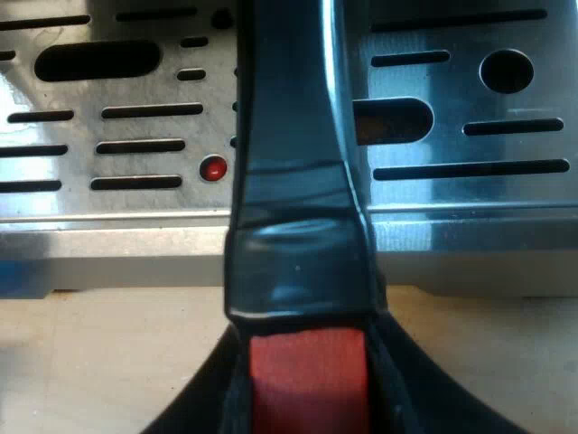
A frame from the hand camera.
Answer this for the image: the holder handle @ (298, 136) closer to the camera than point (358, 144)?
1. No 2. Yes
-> 2.
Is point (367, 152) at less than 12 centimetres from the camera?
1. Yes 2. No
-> 2.
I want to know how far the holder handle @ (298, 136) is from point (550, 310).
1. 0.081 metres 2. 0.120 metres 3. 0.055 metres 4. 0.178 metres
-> 4.
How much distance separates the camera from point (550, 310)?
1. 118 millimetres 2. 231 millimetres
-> 2.
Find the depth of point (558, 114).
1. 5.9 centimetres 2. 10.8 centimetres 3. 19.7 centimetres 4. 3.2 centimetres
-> 3.
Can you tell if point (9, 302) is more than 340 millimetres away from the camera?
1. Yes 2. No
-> 2.
